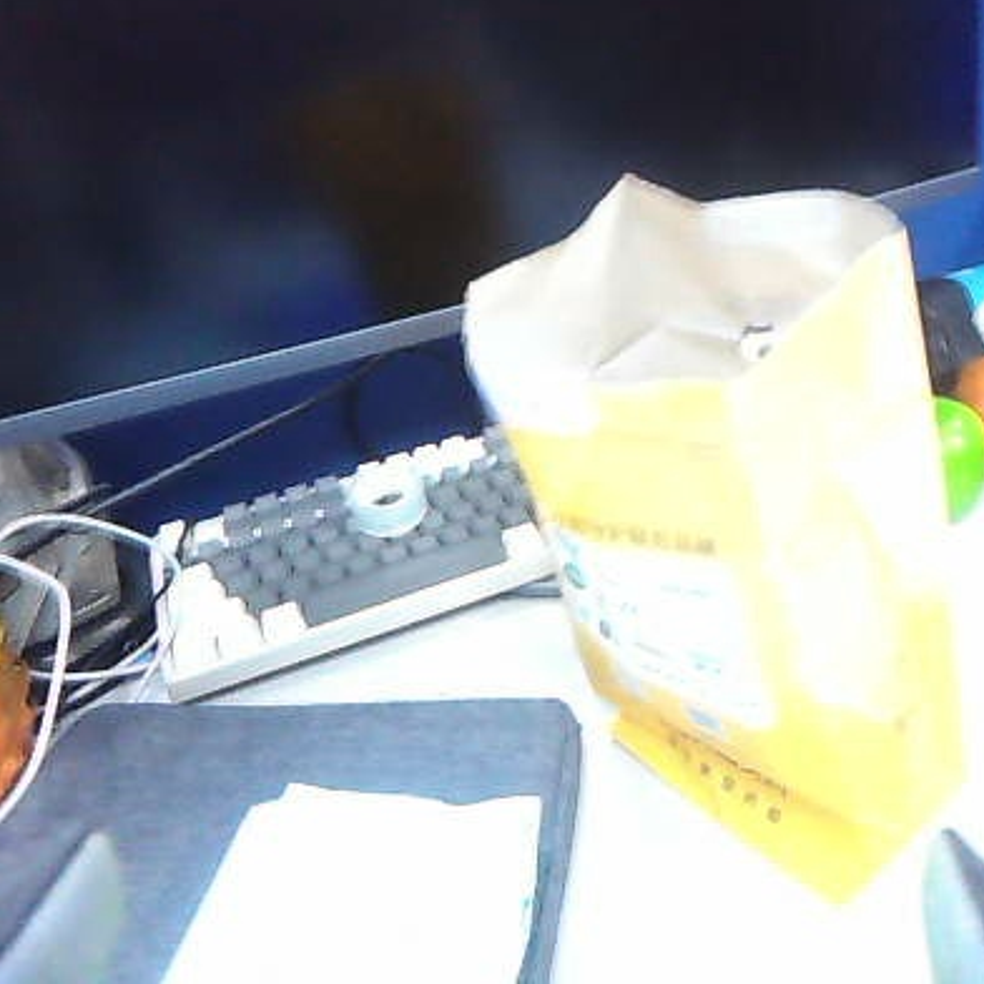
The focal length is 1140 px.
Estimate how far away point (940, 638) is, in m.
0.46
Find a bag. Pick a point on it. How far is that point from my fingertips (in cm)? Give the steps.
Where the fingertips would meet: pixel (509, 841), depth ≈ 9.5 cm
Bag: pixel (764, 561), depth ≈ 37.3 cm
Forward = object depth − fingertip depth = 37.3 − 9.5 = 27.8 cm
Right of the fingertips ≈ 5.6 cm
Down from the fingertips ≈ 2.0 cm
Straight-line distance = √(forward² + right² + down²) = √(27.8² + 5.6² + 2.0²) = 28.4 cm
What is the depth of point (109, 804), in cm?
54.3
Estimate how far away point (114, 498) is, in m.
0.64
